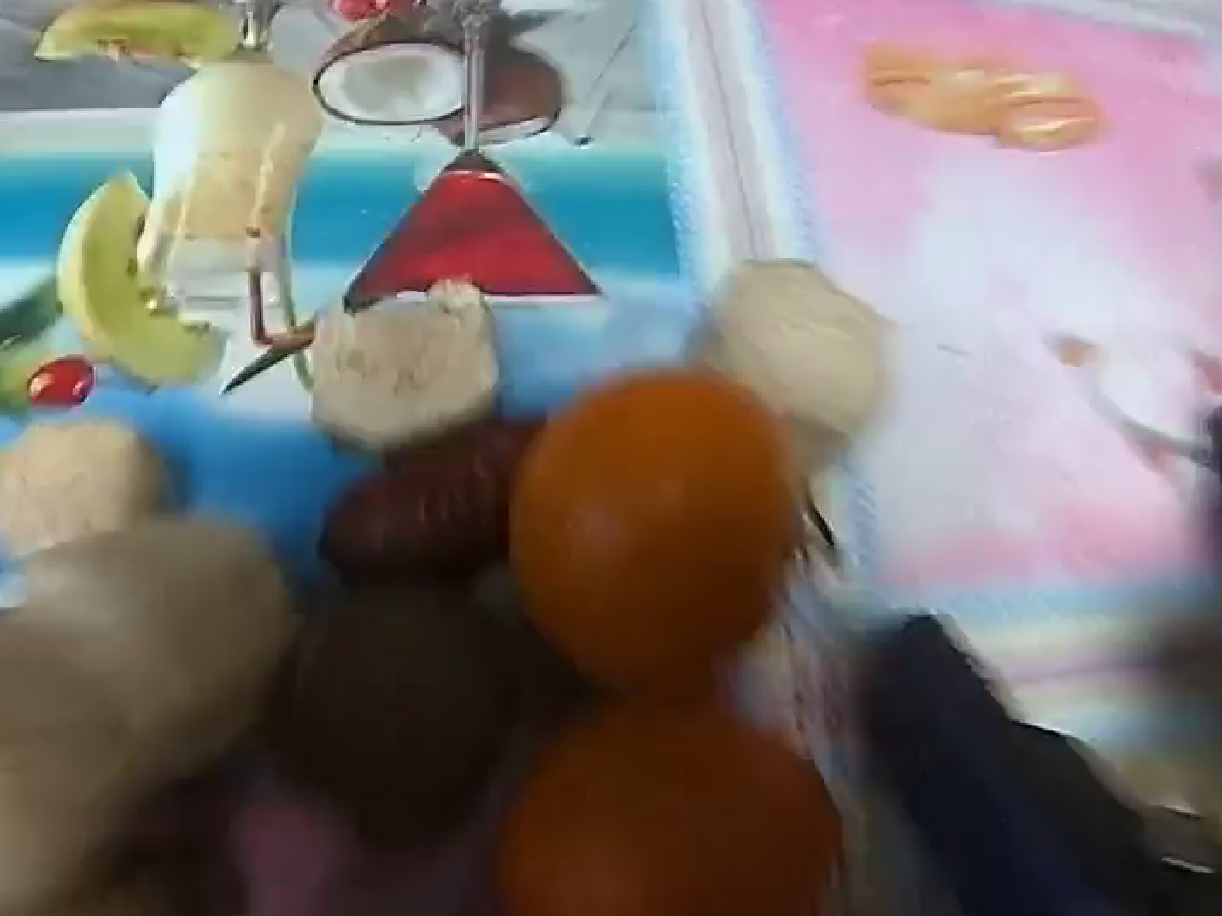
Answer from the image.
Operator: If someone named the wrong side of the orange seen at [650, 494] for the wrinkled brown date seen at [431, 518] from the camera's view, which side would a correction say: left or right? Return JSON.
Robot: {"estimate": "left"}
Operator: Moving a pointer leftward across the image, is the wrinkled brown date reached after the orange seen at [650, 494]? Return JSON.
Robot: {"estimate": "yes"}
